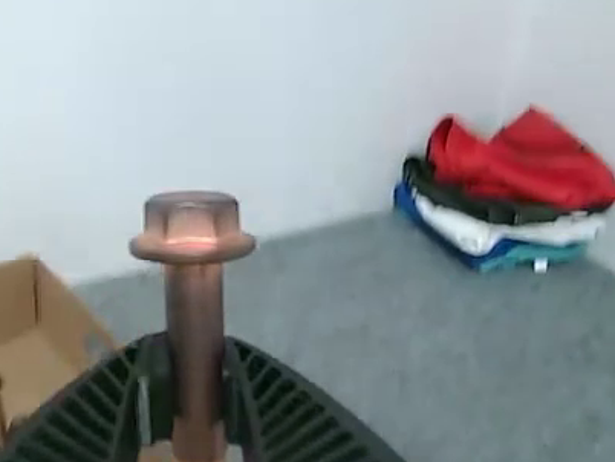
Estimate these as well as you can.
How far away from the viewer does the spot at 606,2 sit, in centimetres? Maybe 71.3 cm.
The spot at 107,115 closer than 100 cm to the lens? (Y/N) Y.
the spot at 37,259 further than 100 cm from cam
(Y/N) N.
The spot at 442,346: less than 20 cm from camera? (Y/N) N.
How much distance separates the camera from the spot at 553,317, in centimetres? Approximately 67.1 cm.
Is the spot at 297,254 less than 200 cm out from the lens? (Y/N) Y.
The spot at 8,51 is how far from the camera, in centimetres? I'd say 45.9 cm.
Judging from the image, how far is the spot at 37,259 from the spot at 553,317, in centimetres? It comes to 46.5 cm.
